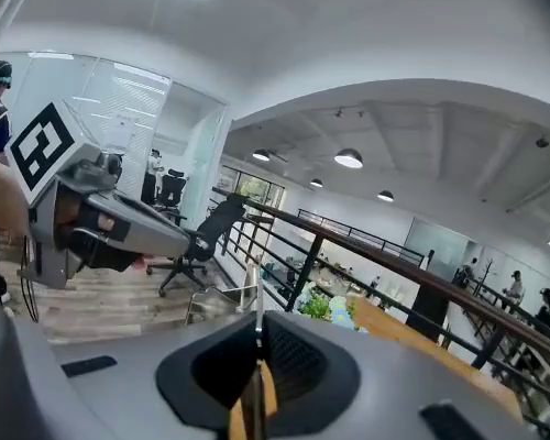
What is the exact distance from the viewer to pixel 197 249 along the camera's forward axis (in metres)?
1.418

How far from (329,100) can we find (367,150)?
12.895ft

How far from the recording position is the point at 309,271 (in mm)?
1226

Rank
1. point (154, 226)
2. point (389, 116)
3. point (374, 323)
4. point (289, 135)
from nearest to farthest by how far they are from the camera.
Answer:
point (154, 226), point (374, 323), point (389, 116), point (289, 135)

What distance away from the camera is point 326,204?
6.756 m

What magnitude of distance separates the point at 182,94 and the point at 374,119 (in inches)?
149.57

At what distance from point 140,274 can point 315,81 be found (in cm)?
252.3

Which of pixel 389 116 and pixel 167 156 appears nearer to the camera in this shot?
pixel 389 116

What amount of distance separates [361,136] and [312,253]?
13.662 feet

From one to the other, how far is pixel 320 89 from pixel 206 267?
7.431ft

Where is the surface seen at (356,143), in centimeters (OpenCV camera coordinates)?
(235.0, -219.4, 432.7)

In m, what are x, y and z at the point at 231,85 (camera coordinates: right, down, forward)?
(-0.637, -2.132, 2.162)

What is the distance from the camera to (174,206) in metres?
3.435

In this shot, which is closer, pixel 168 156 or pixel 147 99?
pixel 147 99

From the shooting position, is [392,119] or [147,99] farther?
[392,119]

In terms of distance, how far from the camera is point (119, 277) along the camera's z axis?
111.4 centimetres

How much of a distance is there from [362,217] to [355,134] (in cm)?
289.0

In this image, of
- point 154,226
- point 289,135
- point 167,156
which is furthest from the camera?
point 289,135

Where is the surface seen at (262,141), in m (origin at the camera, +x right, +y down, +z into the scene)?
(-0.395, -2.640, 5.274)

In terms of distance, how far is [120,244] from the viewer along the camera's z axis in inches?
4.02

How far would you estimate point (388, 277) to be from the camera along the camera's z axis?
4166 millimetres

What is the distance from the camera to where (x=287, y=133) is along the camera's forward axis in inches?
194.68

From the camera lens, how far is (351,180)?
5.775 meters
